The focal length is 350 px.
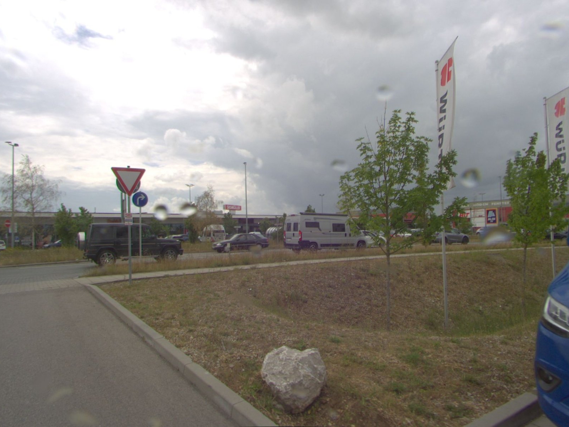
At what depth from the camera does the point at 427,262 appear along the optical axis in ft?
47.2

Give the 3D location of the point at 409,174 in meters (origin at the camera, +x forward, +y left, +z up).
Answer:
(8.43, -3.02, 0.89)

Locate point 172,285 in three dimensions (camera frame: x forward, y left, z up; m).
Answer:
(8.89, 2.86, -1.77)

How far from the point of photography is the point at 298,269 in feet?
38.1

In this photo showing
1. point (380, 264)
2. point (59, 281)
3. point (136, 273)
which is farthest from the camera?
point (380, 264)

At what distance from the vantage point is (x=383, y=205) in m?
8.37

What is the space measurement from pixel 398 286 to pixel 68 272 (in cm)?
1282

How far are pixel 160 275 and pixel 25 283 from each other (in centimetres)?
379

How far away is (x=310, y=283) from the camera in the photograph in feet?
35.5

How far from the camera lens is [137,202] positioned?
13908 millimetres

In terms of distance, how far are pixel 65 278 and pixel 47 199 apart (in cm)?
2253

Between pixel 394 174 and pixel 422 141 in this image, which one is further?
pixel 394 174

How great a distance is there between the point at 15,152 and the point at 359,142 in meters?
38.0

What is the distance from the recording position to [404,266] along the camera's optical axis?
44.6 feet

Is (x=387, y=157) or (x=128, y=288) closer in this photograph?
(x=387, y=157)

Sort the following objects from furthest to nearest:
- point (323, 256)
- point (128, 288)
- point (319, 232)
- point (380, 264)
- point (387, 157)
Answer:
point (319, 232) > point (323, 256) > point (380, 264) > point (128, 288) > point (387, 157)

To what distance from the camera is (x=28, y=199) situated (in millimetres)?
28801

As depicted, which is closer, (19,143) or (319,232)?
(319,232)

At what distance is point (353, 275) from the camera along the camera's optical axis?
1186 centimetres

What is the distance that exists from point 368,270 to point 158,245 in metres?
10.2

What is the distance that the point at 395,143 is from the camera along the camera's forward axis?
8.49m

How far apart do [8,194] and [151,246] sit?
808 inches

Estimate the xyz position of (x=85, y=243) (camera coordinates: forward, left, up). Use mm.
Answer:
(15347, 8783, -1300)
